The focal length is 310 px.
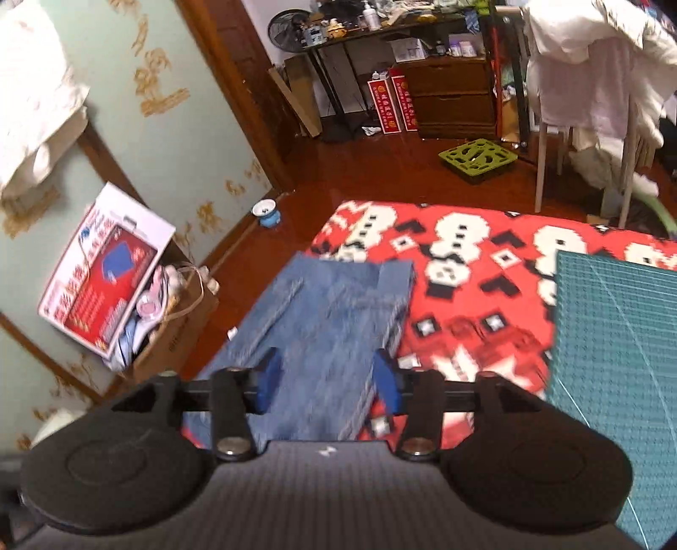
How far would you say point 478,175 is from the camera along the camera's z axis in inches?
48.15

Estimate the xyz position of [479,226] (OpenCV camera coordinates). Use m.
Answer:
(0.196, -0.066, 0.368)

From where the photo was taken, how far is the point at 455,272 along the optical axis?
1.086ft

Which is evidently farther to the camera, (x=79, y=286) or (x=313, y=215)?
(x=313, y=215)

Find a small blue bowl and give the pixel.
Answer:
(268, 214)

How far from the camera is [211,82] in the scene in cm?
134.8

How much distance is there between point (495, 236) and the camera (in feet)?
1.14

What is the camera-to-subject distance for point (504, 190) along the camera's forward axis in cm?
114.0

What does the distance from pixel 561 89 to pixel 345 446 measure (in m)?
0.99

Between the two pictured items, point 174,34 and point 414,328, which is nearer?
point 414,328

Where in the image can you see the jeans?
(334, 312)

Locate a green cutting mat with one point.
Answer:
(618, 338)

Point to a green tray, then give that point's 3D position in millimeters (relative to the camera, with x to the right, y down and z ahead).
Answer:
(479, 158), at (738, -577, 1315)

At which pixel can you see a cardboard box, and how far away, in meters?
(177, 342), 1.124 meters

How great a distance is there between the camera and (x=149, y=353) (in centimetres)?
101.8

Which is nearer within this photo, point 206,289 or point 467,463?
point 467,463

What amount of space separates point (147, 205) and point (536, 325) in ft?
4.75

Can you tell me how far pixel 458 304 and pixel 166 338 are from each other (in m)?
1.10

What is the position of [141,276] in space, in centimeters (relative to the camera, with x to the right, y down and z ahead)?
(-74.5, -0.9, 111.2)

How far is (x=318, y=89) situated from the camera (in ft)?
6.74

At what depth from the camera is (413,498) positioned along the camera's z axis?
0.04 metres

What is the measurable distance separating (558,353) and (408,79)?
5.397ft
